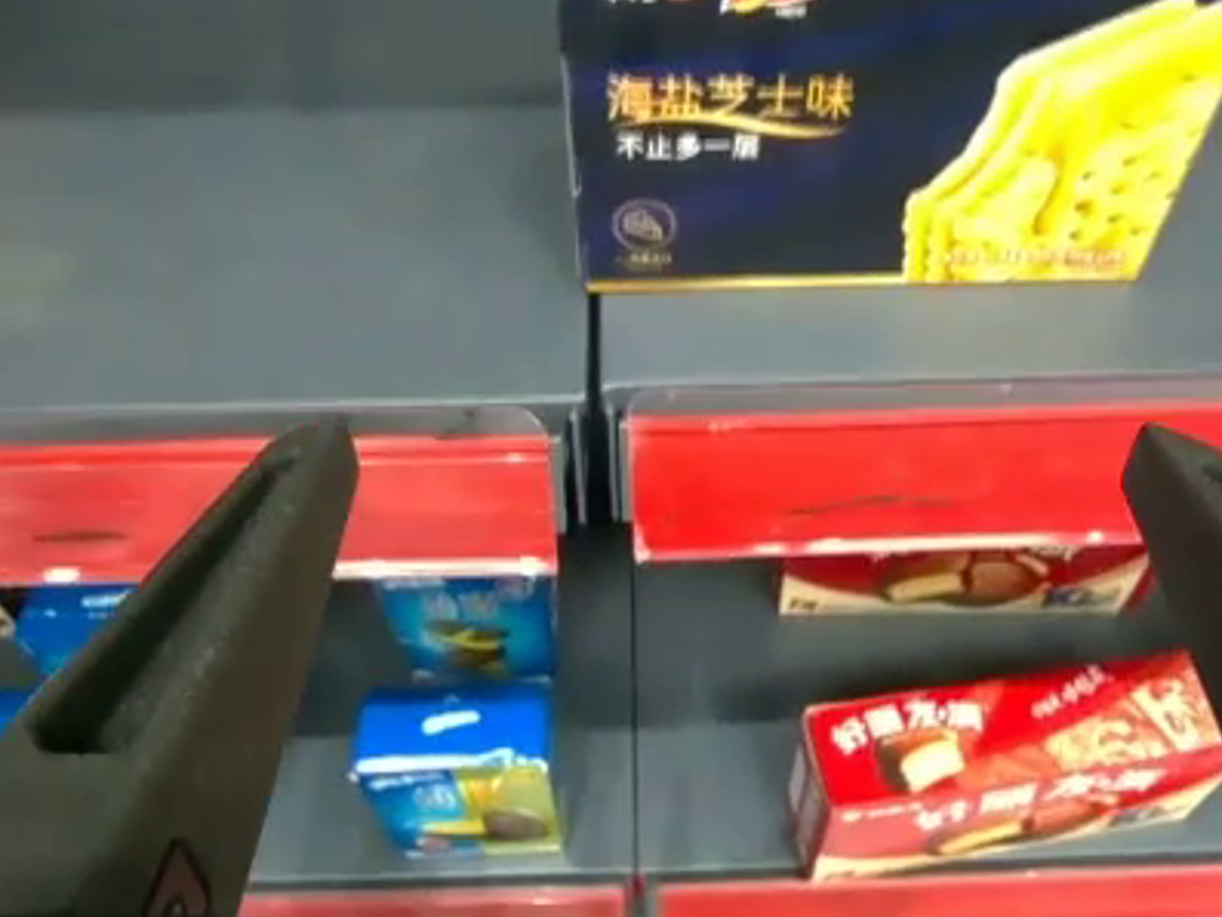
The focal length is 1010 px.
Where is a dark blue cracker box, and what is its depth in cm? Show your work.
Position in the image: (450, 746)
Edge pixels: (352, 777), (549, 765)
Apparent span = sqrt((549 - 352)^2 + (777 - 765)^2) = 197 px
True span: about 9.0 cm
Depth = focal length * true span / apparent span = 1010 * 9.0 / 197 = 46.1 cm
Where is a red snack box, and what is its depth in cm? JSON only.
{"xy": [1060, 755], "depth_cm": 47.0}
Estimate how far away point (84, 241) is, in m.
0.268
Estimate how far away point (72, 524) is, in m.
0.242
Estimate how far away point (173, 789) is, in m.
0.076
